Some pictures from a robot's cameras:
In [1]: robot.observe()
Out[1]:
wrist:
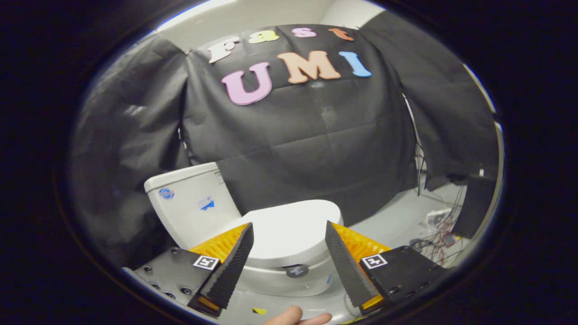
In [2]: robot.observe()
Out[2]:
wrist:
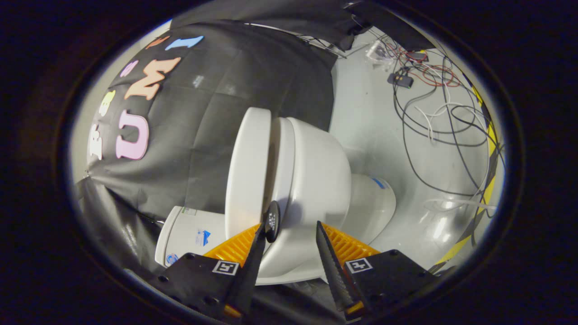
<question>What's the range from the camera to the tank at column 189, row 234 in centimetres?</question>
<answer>35</answer>
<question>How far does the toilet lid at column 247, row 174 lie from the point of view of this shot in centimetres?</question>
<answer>15</answer>
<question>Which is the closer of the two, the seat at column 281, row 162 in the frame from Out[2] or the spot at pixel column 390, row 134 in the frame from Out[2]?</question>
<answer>seat at column 281, row 162 in the frame from Out[2]</answer>
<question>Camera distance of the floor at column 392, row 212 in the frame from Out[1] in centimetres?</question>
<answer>75</answer>
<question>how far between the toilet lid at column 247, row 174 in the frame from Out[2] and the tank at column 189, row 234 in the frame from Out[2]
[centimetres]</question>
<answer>43</answer>
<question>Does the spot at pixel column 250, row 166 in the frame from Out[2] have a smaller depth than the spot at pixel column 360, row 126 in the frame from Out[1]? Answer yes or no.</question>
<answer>Yes.</answer>
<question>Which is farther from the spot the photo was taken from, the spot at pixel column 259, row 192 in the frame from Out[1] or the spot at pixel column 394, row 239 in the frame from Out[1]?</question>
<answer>spot at pixel column 259, row 192 in the frame from Out[1]</answer>
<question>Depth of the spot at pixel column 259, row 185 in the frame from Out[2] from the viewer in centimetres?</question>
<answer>15</answer>
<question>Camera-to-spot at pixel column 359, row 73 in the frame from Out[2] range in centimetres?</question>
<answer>55</answer>
